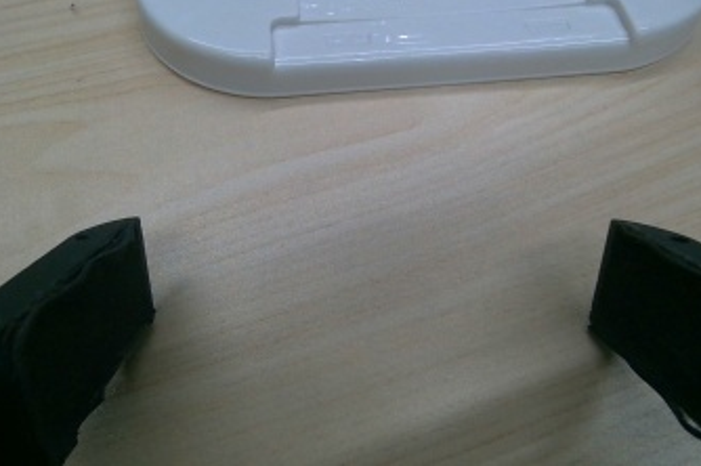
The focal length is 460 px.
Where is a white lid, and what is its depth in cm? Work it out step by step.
Pixel: (433, 26)
Opposite edges: (145, 29), (689, 29)
Size in pixels = 689 - 145 = 544 px
Actual size ~ 14.5 cm
Distance = focal length * actual size / size in pixels = 460 * 14.5 / 544 = 12.3 cm
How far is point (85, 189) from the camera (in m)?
0.110
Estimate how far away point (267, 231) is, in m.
0.105
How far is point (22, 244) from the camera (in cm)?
10.4
